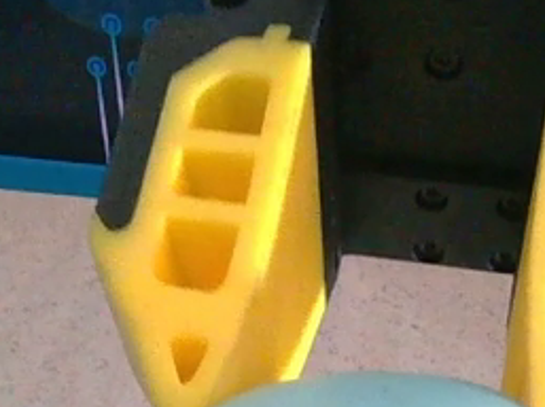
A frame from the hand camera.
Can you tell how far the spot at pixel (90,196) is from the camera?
Around 30.5 inches
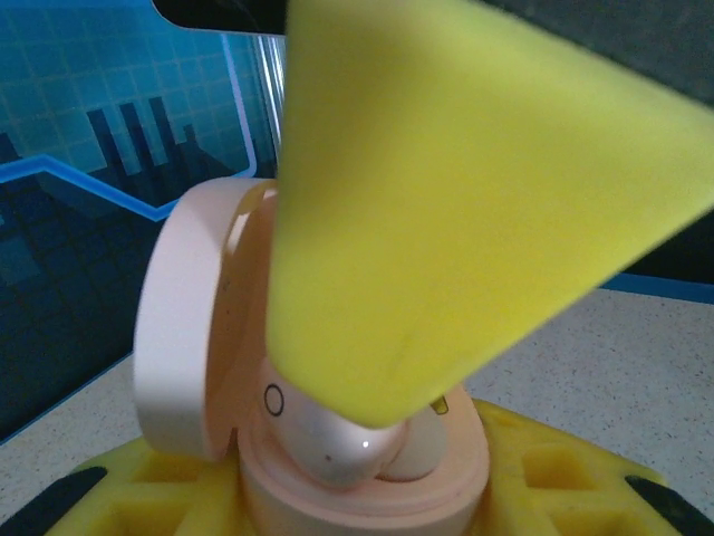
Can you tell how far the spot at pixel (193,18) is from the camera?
Around 4.2 inches
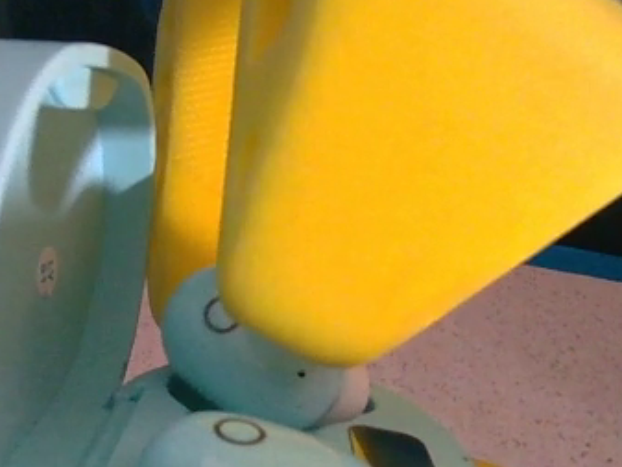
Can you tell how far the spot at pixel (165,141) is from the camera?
Around 3.8 inches
